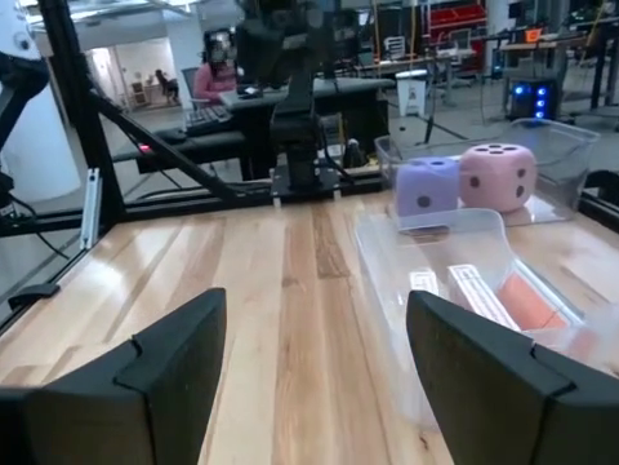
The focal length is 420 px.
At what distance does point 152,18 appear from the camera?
4.168 meters

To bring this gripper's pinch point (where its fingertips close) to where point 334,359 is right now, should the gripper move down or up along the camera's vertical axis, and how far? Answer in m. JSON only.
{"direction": "down", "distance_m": 0.091}

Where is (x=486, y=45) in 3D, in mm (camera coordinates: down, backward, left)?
(-2115, -4916, -1999)

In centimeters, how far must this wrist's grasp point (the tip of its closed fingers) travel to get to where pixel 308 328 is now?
31.0

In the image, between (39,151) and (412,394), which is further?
(39,151)

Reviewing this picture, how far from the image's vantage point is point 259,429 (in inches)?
11.92

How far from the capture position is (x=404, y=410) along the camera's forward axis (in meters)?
0.304

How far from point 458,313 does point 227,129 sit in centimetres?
116.3

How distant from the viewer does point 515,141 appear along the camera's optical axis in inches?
26.19

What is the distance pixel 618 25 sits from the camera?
4.420 metres

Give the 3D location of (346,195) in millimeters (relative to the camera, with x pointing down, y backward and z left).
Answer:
(-67, -773, -65)

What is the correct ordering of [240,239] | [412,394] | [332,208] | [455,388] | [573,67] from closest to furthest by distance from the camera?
[455,388]
[412,394]
[240,239]
[332,208]
[573,67]

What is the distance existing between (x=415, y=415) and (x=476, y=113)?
18.235 ft

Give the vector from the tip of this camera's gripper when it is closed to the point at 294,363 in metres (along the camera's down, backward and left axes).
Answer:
(0.095, -0.257, 0.016)

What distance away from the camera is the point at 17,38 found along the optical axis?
323.4 centimetres

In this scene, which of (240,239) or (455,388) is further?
(240,239)

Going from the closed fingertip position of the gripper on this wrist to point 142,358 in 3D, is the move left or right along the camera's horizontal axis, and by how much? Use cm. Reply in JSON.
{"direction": "left", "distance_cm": 2.9}

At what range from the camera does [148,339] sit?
73 mm

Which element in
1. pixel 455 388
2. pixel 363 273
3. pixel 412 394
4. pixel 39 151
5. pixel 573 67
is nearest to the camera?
pixel 455 388

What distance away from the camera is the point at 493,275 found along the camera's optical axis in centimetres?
39.3

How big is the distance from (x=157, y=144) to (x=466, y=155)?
20.09 inches

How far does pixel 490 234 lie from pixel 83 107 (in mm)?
659

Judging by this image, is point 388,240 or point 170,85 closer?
point 388,240

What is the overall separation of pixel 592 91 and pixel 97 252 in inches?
221.10

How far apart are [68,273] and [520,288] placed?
0.571m

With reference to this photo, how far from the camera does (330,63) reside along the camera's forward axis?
50.5 centimetres

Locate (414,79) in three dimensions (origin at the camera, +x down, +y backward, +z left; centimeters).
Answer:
(-186.3, -522.9, -126.8)
